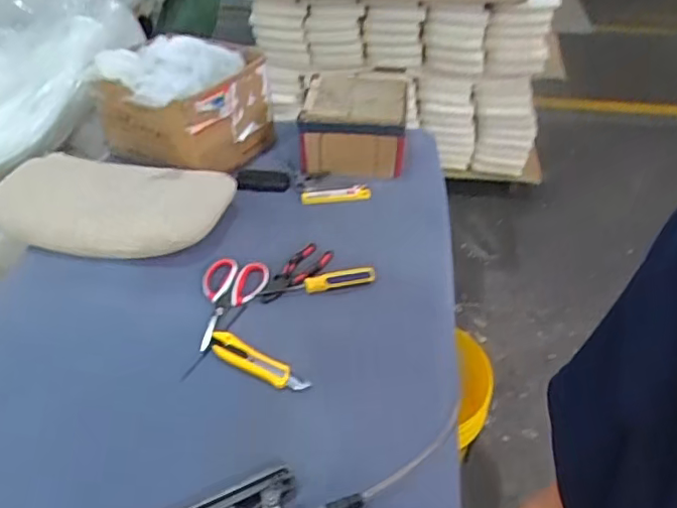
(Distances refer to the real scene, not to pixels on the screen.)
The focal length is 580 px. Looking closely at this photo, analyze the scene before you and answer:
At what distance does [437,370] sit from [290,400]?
24.0cm

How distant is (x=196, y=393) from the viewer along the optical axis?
31.77 inches

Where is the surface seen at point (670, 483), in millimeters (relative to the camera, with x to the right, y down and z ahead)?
(137, 95, 239)

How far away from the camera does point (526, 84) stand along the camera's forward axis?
6.157 feet

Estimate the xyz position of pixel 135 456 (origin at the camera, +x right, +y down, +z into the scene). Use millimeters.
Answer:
(-272, 270, 773)

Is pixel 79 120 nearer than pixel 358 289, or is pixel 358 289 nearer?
pixel 358 289

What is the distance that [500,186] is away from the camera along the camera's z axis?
7.450 feet

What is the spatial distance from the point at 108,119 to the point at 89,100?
0.357ft

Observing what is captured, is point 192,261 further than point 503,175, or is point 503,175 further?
point 503,175

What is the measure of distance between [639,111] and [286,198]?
6.738 feet

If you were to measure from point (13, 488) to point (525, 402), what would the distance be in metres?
1.305

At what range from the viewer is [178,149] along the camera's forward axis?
1.229 meters

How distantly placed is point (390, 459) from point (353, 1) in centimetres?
127.1

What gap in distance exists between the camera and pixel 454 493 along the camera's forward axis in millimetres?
673

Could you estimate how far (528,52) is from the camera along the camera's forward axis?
1736 millimetres

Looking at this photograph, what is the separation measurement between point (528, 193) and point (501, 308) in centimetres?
62.7

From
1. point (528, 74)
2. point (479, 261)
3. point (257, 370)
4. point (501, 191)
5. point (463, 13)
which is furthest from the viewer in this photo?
point (501, 191)

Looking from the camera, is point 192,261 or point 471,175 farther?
point 471,175

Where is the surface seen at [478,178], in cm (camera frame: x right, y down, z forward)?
(54.2, -29.2, 224.5)

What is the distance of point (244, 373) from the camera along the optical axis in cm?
82.3

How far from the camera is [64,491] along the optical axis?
73.7 centimetres

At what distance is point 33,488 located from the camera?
0.725 meters

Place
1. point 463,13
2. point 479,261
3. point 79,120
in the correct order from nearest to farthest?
1. point 79,120
2. point 463,13
3. point 479,261
